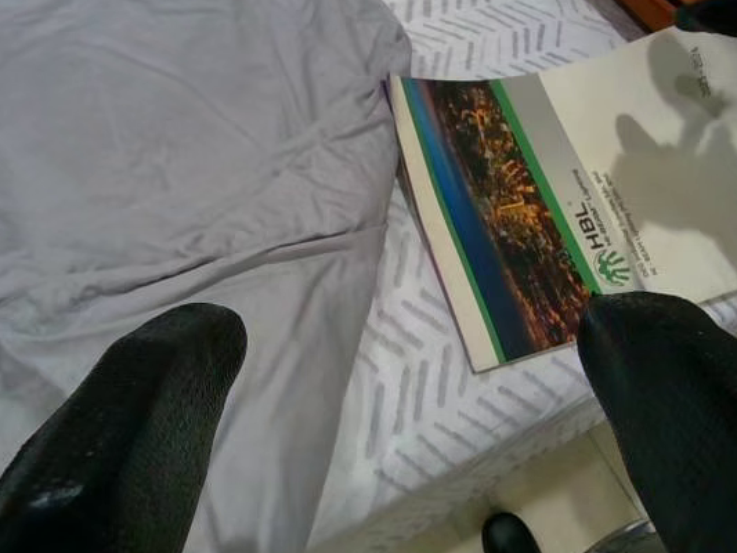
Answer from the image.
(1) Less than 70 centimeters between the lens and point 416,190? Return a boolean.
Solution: True
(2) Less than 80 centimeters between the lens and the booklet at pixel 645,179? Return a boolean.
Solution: True
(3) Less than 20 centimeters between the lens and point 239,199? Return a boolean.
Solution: False
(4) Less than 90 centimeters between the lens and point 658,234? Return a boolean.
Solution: True
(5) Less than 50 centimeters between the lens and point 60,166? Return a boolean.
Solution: True
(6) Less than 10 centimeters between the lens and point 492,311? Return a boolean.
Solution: False
